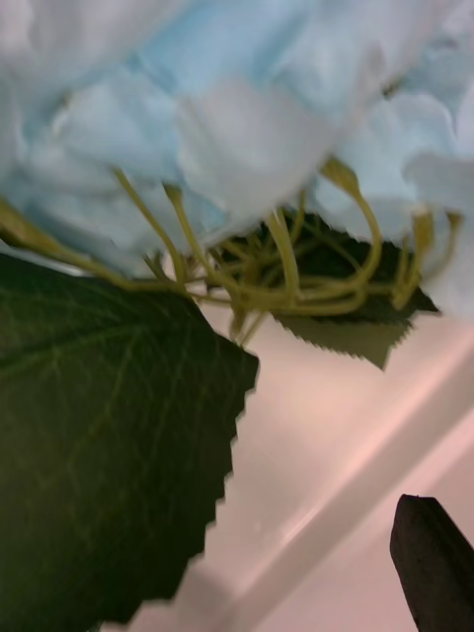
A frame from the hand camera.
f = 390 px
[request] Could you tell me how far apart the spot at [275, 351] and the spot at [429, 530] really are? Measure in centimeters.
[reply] 13.2 centimeters
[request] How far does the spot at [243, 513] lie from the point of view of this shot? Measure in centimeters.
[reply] 23.9 centimeters
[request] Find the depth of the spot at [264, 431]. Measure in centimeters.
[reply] 22.6 centimeters
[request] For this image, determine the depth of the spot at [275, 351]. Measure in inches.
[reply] 8.5 inches
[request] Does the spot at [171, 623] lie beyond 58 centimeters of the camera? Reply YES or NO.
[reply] NO
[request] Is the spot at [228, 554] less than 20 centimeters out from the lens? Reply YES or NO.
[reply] NO
